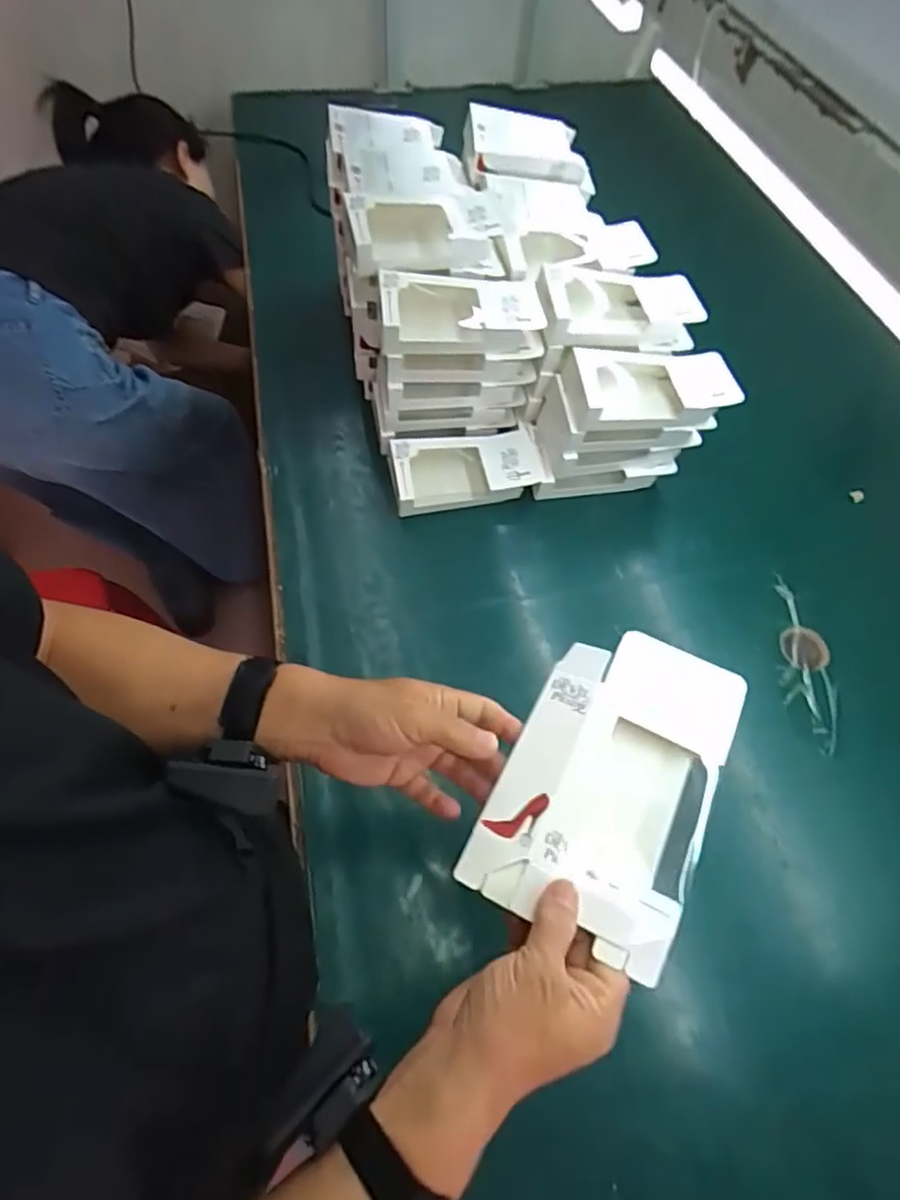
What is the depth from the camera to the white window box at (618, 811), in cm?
42.5
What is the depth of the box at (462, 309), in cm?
71.6
